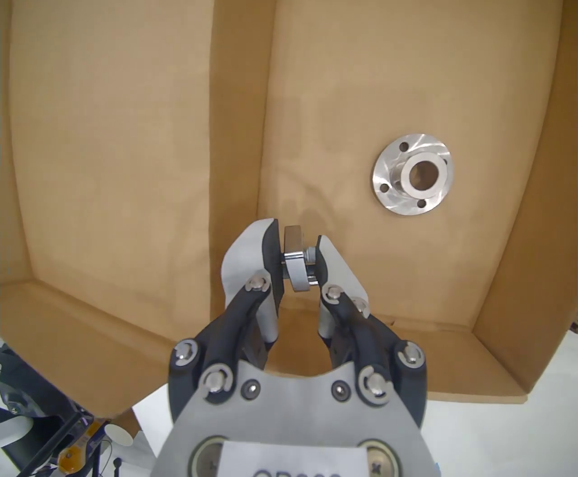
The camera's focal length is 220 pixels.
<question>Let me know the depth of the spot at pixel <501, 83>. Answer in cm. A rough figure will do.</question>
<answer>Its depth is about 13 cm.</answer>
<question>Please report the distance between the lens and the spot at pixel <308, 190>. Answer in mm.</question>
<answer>Somewhere near 164 mm.</answer>
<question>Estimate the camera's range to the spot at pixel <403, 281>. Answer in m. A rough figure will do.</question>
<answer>0.18 m from the camera.</answer>
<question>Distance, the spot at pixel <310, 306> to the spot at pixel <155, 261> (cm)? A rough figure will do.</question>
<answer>About 13 cm.</answer>
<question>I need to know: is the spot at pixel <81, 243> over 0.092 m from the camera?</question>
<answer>Yes</answer>
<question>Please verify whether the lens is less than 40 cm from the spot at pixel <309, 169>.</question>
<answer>Yes</answer>
